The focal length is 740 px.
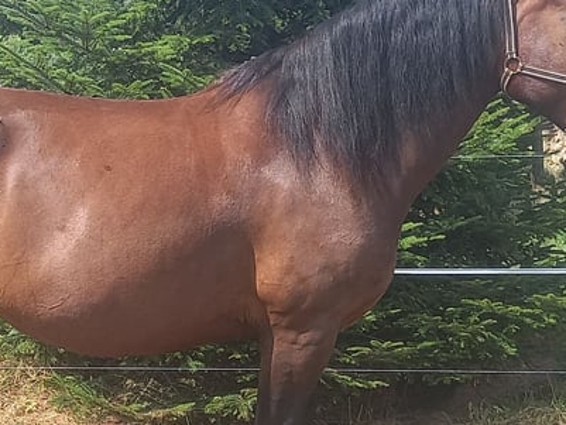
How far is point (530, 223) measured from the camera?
440 centimetres

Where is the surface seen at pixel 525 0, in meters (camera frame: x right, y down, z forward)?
(0.85, -0.74, 2.76)

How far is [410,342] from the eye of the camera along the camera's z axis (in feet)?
14.0

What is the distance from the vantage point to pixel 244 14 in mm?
3961

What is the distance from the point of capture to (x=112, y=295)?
2434mm

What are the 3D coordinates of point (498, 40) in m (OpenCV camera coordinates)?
(0.77, -0.62, 2.80)

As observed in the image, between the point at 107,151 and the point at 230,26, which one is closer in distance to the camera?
the point at 107,151

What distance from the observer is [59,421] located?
428cm

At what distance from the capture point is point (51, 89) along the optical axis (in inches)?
151

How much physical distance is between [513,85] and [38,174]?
67.9 inches

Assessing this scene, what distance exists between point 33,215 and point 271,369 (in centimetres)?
100

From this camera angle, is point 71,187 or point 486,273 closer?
point 71,187

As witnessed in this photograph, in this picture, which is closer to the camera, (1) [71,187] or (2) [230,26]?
(1) [71,187]

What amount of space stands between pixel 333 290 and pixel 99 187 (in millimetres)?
881

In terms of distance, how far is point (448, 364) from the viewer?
4.46 meters

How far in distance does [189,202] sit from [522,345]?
9.79ft

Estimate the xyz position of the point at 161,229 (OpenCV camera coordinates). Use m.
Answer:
(-0.41, 0.06, 2.48)

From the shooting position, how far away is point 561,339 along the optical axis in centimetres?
489

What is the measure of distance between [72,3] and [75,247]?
1.95 metres

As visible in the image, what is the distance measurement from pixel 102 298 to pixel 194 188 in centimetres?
49

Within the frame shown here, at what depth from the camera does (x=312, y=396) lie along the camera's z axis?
9.30 ft
